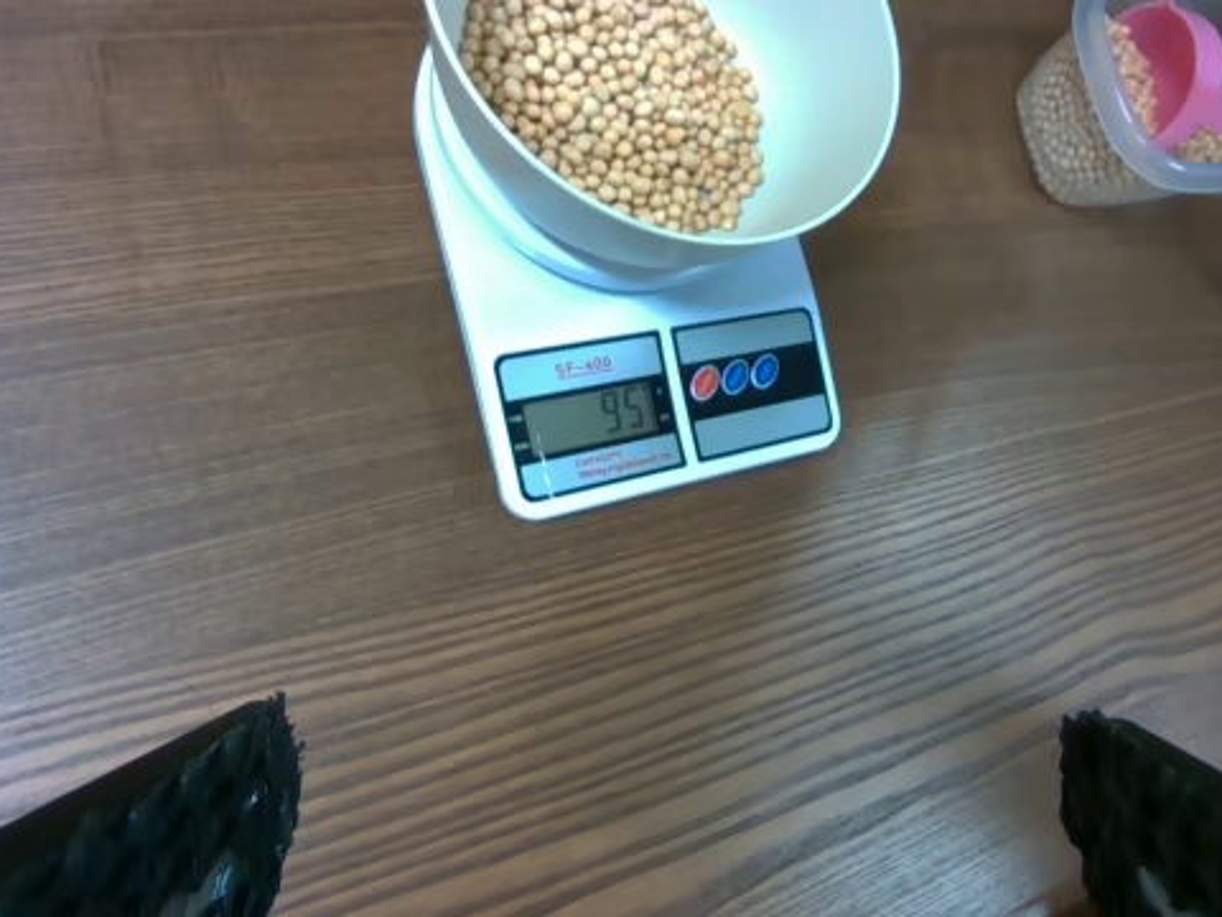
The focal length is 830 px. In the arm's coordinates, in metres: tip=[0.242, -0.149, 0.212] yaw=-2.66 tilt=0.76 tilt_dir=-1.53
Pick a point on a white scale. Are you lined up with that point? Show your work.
White scale: at (650, 373)
Spot straight below the gripper: (468, 675)
Error right in the picture ≈ 0.060 m
Error up in the picture ≈ 0.115 m
Picture right, in the arm's axes = (cos(yaw), sin(yaw)) = (cos(-2.66), sin(-2.66)) = (-0.886, -0.463)
Picture up, in the arm's axes = (-sin(yaw), cos(yaw)) = (0.463, -0.886)
Move = error right × picture right + error up × picture up = 0.060 × (-0.886, -0.463) + 0.115 × (0.463, -0.886) = (0.000, -0.130) m
Target = tip + move = (0.242, -0.149) + (0.000, -0.130) = (0.242, -0.279) m
Length of the move = √(0.000² + (-0.130)²) = 0.130 m
Lined up (within 0.02 m)? 0.130 ≥ 0.02, so no
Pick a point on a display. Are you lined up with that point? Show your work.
Display: at (604, 416)
Spot straight below the gripper: (468, 675)
Error right in the picture ≈ 0.043 m
Error up in the picture ≈ 0.096 m
Picture right, in the arm's axes = (cos(yaw), sin(yaw)) = (cos(-2.66), sin(-2.66)) = (-0.886, -0.463)
Picture up, in the arm's axes = (-sin(yaw), cos(yaw)) = (0.463, -0.886)
Move = error right × picture right + error up × picture up = 0.043 × (-0.886, -0.463) + 0.096 × (0.463, -0.886) = (0.006, -0.105) m
Target = tip + move = (0.242, -0.149) + (0.006, -0.105) = (0.248, -0.254) m
Length of the move = √(0.006² + (-0.105)²) = 0.105 m
Lined up (within 0.02 m)? 0.105 ≥ 0.02, so no
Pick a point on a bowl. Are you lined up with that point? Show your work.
Bowl: at (818, 52)
Spot straight below the gripper: (468, 675)
Error right in the picture ≈ 0.109 m
Error up in the picture ≈ 0.236 m
Picture right, in the arm's axes = (cos(yaw), sin(yaw)) = (cos(-2.66), sin(-2.66)) = (-0.886, -0.463)
Picture up, in the arm's axes = (-sin(yaw), cos(yaw)) = (0.463, -0.886)
Move = error right × picture right + error up × picture up = 0.109 × (-0.886, -0.463) + 0.236 × (0.463, -0.886) = (0.013, -0.260) m
Target = tip + move = (0.242, -0.149) + (0.013, -0.260) = (0.255, -0.409) m
Length of the move = √(0.013² + (-0.260)²) = 0.260 m
Lined up (within 0.02 m)? 0.260 ≥ 0.02, so no
